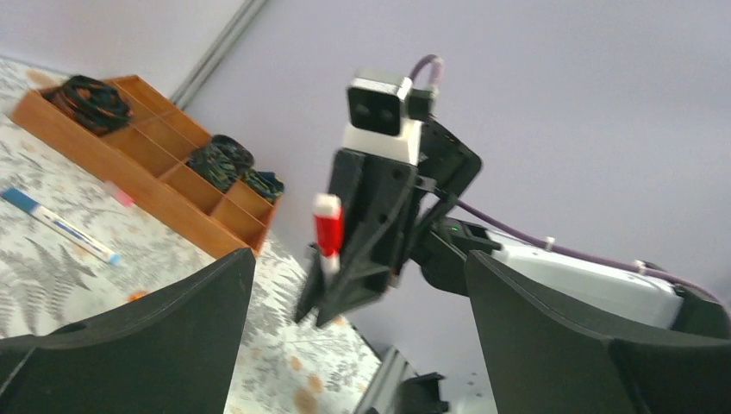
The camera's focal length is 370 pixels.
Which way should the end effector shift to line up with the blue pen seen at (11, 194), left or right?
[A] right [B] left
B

Looking at this frame, how far are the fingertips from the pen barrel seen at (41, 213)?
[A] 41.5 centimetres [B] 156.1 centimetres [C] 302.7 centimetres [D] 80.5 centimetres
A

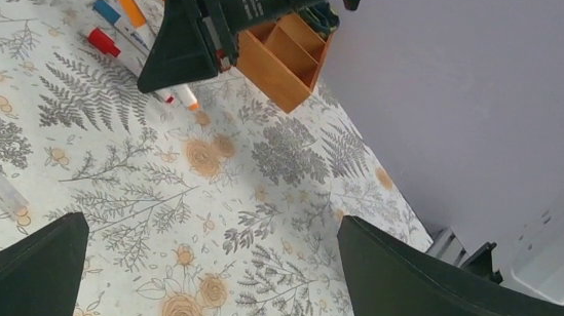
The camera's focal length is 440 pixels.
Which way should the end effector shift to line up with the red-ended pen seen at (97, 37), left or right?
[A] right [B] left
B

Looking at this frame, how far are the fingertips from the blue-ended pen seen at (103, 6)?
[A] 39.9 centimetres [B] 25.5 centimetres
A

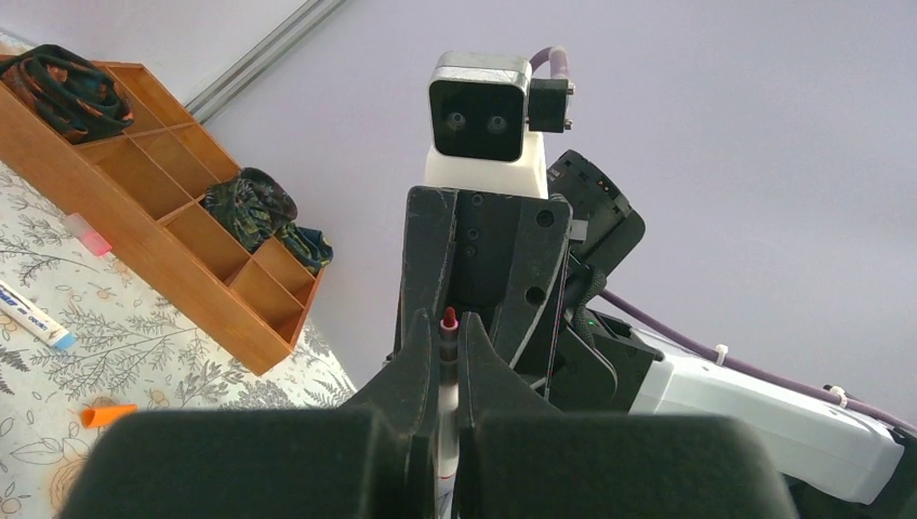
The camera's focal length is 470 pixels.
Which way should the end effector shift to line up with the orange-tipped pen seen at (96, 416), left or right?
[A] left [B] right
A

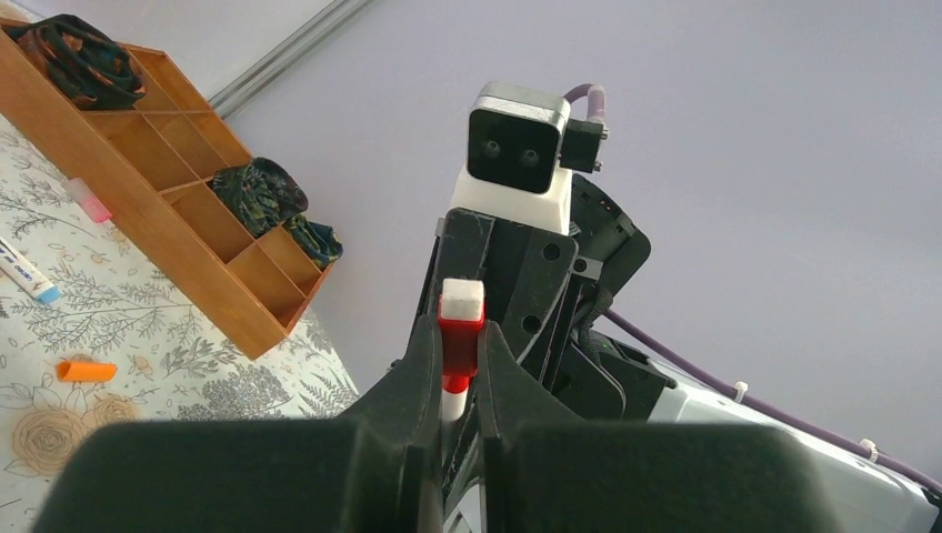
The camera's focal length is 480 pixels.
Which way should the end effector shift to line up with the white pen seen at (18, 267), left or right?
[A] left [B] right
A

